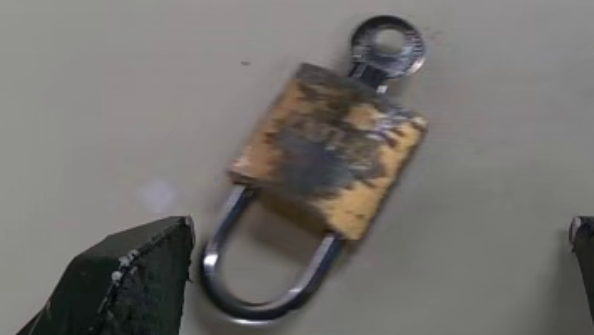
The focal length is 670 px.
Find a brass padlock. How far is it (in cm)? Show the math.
Position in the image: (330, 148)
Edge pixels: (222, 310), (414, 27)
Apparent span = sqrt((414 - 222)**2 + (310 - 27)**2) = 342 px
Physical span ~ 5.7 cm
Distance from the camera = focal length * physical span / apparent span = 670 * 5.7 / 342 = 11.2 cm
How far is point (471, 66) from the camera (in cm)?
11.5
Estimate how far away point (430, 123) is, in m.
0.112
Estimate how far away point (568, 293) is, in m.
0.104
